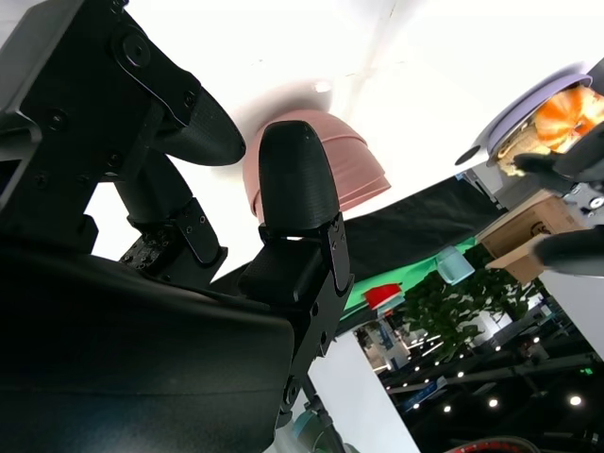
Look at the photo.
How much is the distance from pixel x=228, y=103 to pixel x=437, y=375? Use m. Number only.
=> 5.67
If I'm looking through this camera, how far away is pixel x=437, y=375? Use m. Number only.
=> 5.17
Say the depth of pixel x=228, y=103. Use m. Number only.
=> 0.28
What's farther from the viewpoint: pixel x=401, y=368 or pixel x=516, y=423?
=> pixel x=401, y=368
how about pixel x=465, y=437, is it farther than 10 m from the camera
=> no
